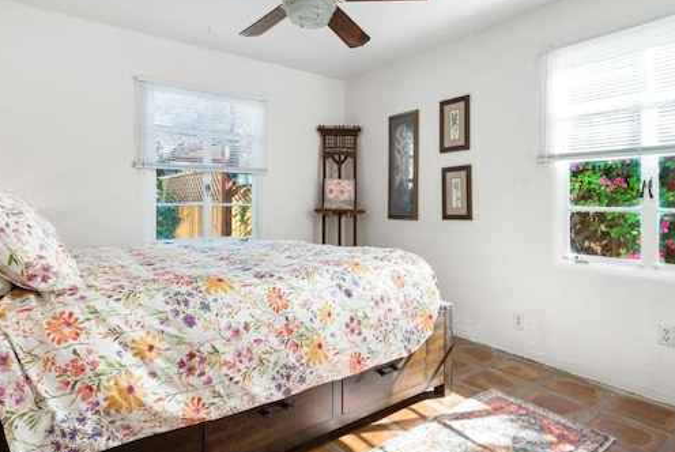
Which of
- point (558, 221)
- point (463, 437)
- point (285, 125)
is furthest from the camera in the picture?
point (285, 125)

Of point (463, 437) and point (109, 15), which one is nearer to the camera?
point (463, 437)

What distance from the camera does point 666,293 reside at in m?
2.36

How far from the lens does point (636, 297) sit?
8.17ft

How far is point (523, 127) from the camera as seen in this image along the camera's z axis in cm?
302

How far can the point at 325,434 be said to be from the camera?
200cm

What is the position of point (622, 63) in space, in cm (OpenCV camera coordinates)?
(182, -104, 251)

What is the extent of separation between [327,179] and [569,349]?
2778 millimetres

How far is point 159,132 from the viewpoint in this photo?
11.7 ft

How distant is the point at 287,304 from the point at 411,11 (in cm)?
245

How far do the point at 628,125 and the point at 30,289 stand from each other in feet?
10.4

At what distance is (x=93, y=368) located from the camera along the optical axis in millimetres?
1233

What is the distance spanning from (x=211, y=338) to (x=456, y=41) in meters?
3.24

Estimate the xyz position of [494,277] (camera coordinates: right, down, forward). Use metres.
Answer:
(1.27, 0.41, 3.28)

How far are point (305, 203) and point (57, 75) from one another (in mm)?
2479

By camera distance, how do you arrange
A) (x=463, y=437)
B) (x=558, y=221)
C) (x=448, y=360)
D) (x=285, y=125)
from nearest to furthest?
(x=463, y=437)
(x=448, y=360)
(x=558, y=221)
(x=285, y=125)

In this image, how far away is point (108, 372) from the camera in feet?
4.12

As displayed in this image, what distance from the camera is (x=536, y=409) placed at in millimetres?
2272

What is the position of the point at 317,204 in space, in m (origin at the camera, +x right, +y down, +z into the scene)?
(-0.23, -0.25, 4.61)

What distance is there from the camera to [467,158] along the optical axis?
11.3ft

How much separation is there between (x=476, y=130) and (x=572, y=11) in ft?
3.37

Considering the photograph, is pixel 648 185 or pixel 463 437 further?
pixel 648 185
